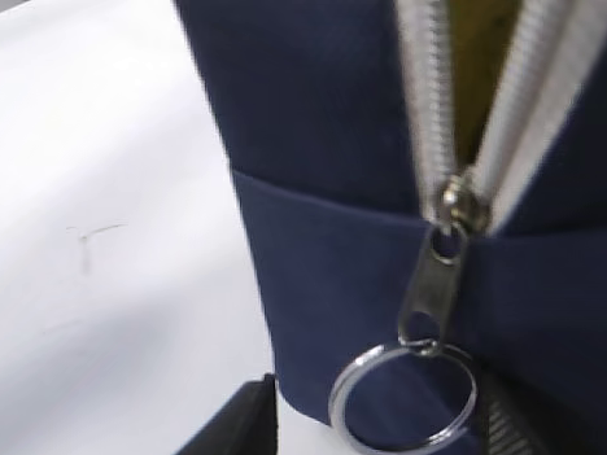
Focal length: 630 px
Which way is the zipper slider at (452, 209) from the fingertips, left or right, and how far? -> About 0.5 inches right, I think.
